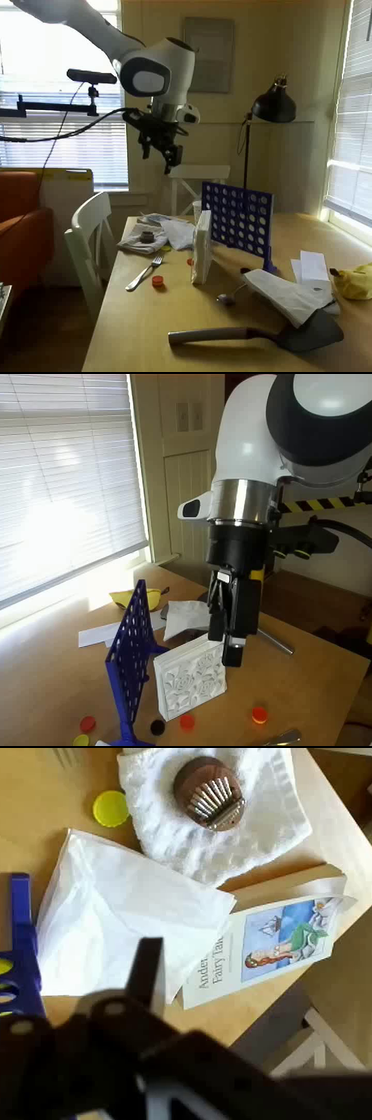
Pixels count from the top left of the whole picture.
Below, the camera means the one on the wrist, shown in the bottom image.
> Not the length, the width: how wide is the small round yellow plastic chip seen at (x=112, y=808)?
3.0 cm.
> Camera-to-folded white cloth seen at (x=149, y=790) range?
42.8 cm.
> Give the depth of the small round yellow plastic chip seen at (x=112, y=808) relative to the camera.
44.3 cm.
